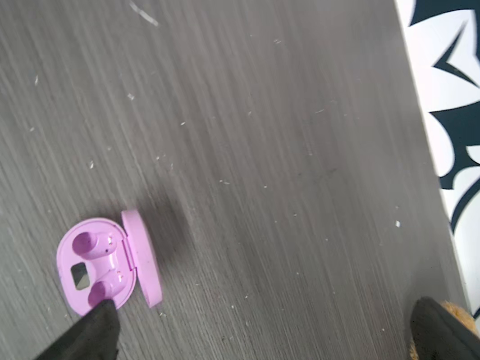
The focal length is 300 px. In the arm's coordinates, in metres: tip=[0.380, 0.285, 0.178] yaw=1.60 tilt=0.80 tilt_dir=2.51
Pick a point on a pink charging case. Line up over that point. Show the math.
Pink charging case: pixel (106, 254)
Going straight down, the gripper lands at: (159, 237)
Gap right in the picture ~ -0.037 m
Gap up in the picture ~ -0.006 m
Picture right, in the arm's axes = (cos(yaw), sin(yaw)) = (cos(1.60), sin(1.60)) = (-0.029, 1.000)
Picture up, in the arm's axes = (-sin(yaw), cos(yaw)) = (-1.000, -0.029)
Move = gap right * picture right + gap up * picture up = -0.037 * (-0.029, 1.000) + (-0.006) * (-1.000, -0.029) = (0.007, -0.037) m
Goal = tip + move = (0.380, 0.285) + (0.007, -0.037) = (0.387, 0.248) m
Length of the move = sqrt(0.007**2 + (-0.037)**2) = 0.038 m
Lined up to begin with (within 0.02 m)? 0.038 >= 0.02, so no
